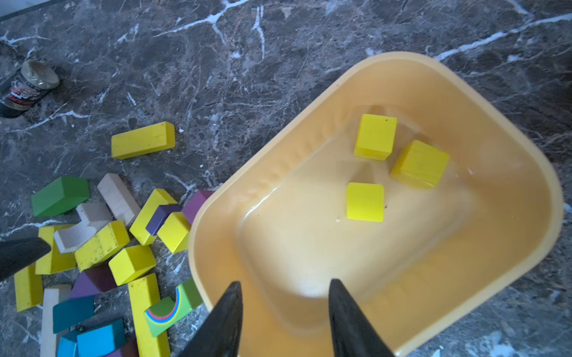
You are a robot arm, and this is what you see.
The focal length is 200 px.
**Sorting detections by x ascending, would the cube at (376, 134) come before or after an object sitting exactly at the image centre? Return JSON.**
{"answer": "after"}

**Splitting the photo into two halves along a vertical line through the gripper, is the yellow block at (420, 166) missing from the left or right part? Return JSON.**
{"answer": "left"}

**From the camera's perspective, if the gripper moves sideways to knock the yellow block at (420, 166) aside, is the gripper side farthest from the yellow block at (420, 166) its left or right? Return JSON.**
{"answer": "left"}

